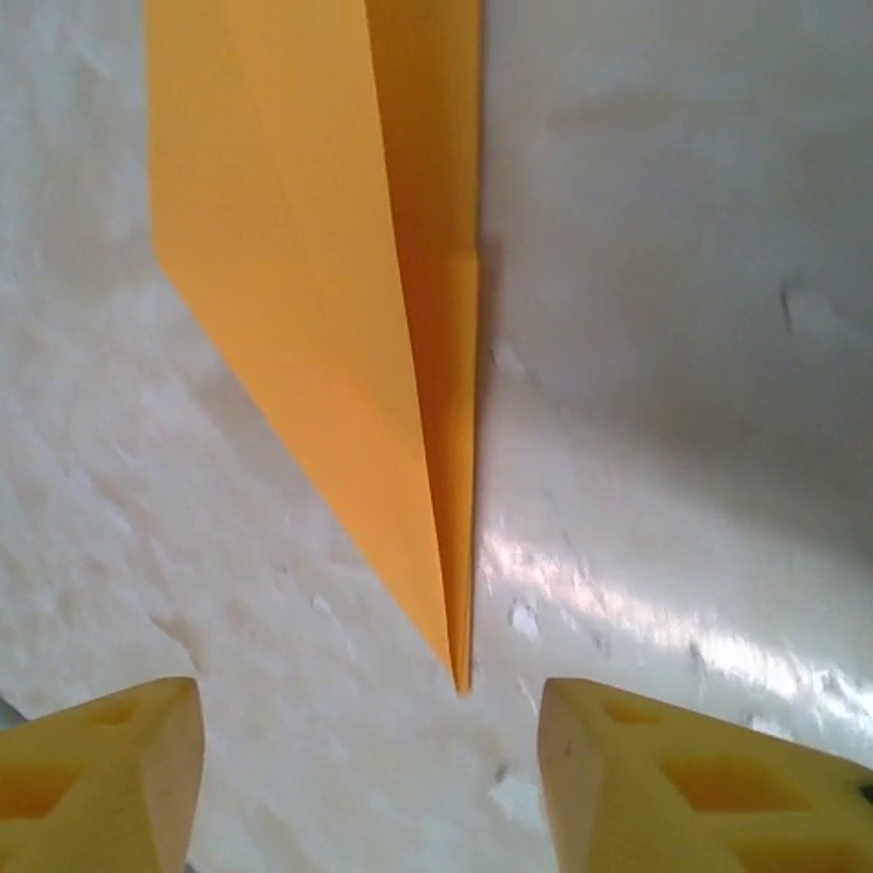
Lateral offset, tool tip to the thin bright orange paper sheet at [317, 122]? 1.1 centimeters left
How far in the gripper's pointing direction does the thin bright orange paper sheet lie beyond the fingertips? 10.3 centimeters
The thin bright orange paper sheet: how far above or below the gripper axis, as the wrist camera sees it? 6.8 centimeters up
